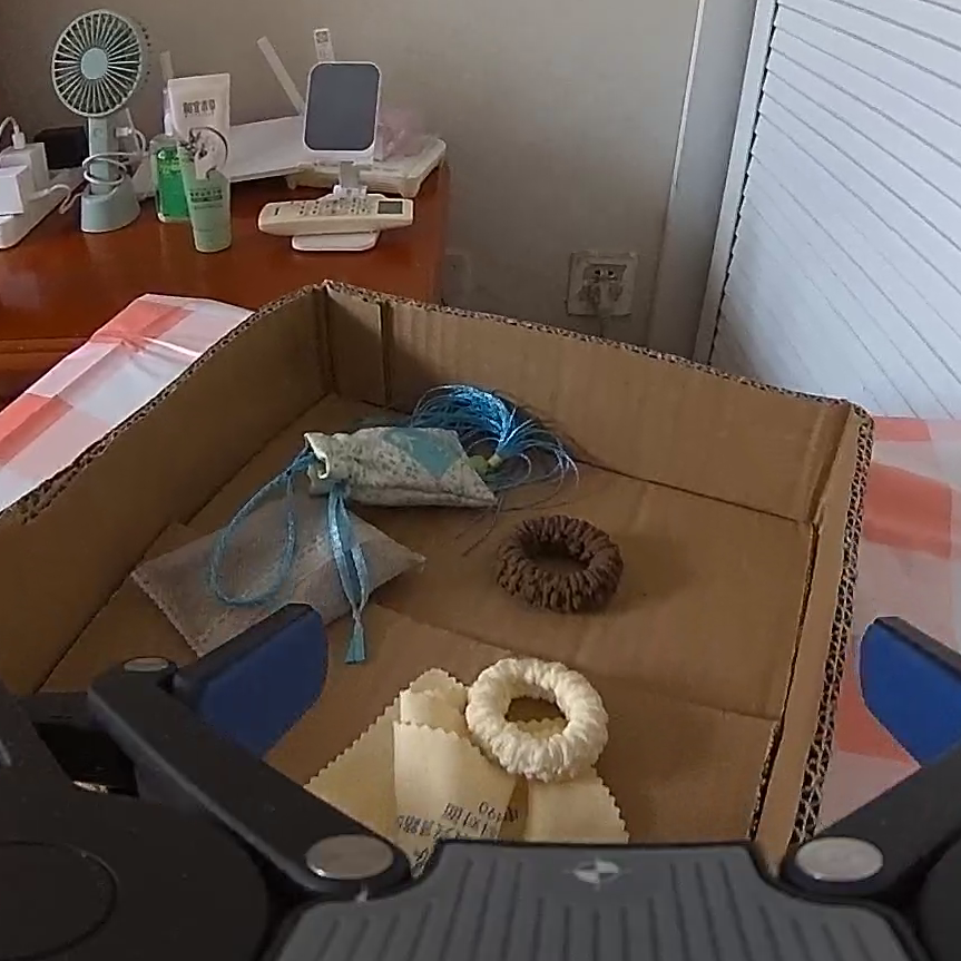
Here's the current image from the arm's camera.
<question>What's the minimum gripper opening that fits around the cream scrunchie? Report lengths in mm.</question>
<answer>~42 mm</answer>
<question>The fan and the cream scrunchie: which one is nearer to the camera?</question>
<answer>The cream scrunchie</answer>
